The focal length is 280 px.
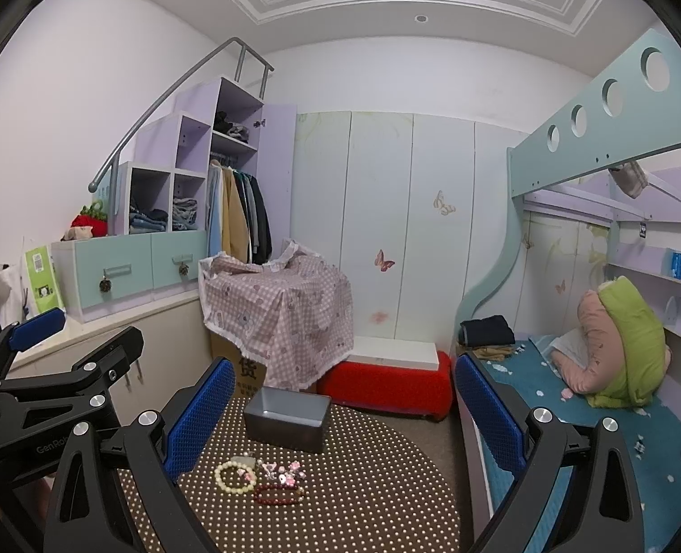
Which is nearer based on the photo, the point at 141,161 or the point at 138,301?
the point at 138,301

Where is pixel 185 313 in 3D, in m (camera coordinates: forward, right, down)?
(1.086, -0.686, 0.159)

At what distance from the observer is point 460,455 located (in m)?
1.120

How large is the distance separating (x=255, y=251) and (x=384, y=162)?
962 millimetres

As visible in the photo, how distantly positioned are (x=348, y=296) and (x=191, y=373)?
3.204ft

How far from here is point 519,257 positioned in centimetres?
147.2

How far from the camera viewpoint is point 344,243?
1750 mm

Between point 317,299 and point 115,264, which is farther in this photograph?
point 317,299

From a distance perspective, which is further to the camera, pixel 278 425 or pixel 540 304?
pixel 540 304

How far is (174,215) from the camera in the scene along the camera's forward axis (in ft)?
3.723

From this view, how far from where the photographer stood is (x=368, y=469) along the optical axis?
37.5 cm

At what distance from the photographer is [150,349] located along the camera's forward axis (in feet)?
2.893

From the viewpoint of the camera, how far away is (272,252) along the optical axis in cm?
178.2

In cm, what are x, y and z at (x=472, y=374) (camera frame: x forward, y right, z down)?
(9.4, 5.1, 3.8)

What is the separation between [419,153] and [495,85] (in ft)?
2.653

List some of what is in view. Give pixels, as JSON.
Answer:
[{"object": "box", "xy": [286, 419]}]

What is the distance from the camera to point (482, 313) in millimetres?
1580

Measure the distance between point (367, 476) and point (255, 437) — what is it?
21.0 cm
